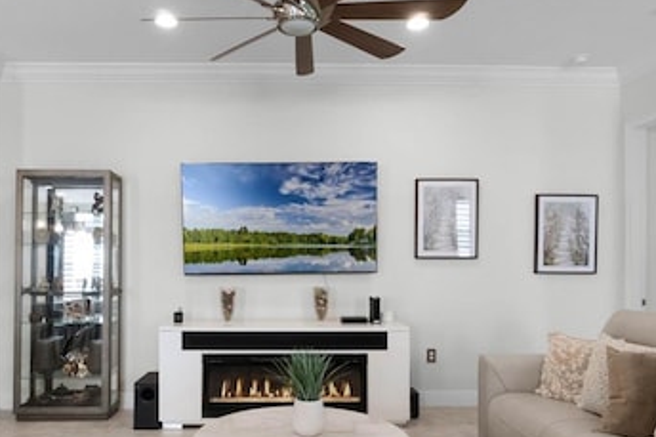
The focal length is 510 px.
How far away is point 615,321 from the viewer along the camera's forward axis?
122 inches

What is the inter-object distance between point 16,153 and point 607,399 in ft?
14.7

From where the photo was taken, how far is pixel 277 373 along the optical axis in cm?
383

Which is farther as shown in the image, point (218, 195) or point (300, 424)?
point (218, 195)

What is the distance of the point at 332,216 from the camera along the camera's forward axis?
4271 millimetres

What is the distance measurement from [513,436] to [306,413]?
3.78 ft

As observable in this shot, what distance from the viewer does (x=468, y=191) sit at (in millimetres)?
4459

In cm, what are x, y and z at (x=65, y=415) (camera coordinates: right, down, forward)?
(-206, 155, 371)

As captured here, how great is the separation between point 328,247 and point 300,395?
201cm

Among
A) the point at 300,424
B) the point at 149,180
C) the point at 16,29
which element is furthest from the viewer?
the point at 149,180

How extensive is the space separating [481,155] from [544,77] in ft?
2.74

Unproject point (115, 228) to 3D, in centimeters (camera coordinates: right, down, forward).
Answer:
(-178, 9, 409)

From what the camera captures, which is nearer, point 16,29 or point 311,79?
point 16,29

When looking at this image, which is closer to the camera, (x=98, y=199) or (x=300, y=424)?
(x=300, y=424)

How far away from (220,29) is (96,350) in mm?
2683

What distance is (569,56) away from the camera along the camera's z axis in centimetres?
426

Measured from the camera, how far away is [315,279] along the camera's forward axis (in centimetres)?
427

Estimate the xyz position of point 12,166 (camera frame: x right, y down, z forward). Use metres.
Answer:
(-2.65, -0.42, 4.10)

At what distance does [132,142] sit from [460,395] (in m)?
3.51

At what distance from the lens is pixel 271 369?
3.85m

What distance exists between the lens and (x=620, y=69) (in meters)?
4.57

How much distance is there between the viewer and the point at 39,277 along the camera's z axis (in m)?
3.94

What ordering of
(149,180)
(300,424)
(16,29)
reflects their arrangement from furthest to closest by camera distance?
(149,180), (16,29), (300,424)
